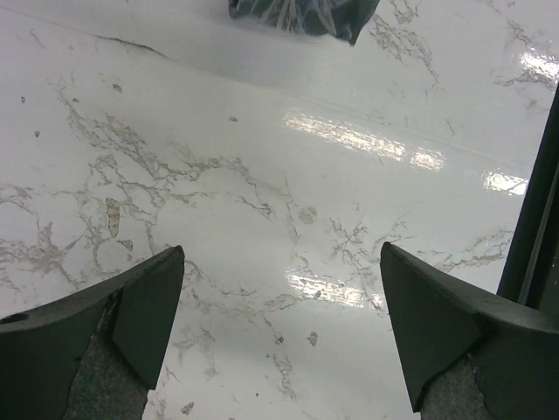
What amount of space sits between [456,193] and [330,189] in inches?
3.97

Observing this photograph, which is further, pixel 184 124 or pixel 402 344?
pixel 184 124

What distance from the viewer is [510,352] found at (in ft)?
0.214

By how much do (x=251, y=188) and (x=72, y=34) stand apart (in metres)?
0.154

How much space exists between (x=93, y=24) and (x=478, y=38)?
0.275 m

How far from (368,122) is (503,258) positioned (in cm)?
15.7

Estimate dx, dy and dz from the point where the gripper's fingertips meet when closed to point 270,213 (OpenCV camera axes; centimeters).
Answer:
(-0.9, -1.7, 9.7)

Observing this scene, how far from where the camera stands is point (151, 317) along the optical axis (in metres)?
0.113

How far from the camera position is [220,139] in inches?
9.37

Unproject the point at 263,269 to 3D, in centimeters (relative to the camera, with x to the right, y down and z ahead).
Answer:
(-1.5, 4.2, 24.9)

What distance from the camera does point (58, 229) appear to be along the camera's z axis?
22.8 centimetres

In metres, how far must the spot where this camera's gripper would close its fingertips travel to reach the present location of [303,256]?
0.105

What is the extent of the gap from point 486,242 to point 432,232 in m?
0.048

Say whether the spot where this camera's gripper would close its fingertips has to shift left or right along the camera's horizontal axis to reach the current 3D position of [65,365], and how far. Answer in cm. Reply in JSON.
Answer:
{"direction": "left", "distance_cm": 4.3}

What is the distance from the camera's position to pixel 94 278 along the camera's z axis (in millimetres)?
234

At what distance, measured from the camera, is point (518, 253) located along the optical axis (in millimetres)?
280

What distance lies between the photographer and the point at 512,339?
6.5 centimetres

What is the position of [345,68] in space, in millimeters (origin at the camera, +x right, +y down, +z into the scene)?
(44, -103, 246)

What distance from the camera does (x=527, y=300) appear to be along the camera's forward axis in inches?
11.07

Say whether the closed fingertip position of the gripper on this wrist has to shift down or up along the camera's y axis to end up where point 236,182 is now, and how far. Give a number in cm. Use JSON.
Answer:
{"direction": "up", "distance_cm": 3.9}

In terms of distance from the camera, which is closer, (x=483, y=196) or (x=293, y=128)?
(x=293, y=128)

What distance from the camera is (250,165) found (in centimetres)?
24.2

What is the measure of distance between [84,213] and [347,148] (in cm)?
18.8

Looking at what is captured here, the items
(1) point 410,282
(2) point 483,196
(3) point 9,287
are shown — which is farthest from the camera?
(2) point 483,196

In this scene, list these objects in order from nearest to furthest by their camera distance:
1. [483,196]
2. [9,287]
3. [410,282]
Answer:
[410,282] → [9,287] → [483,196]

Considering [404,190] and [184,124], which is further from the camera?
[404,190]

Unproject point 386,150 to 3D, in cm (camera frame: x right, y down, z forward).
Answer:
(7.6, -4.5, 25.5)
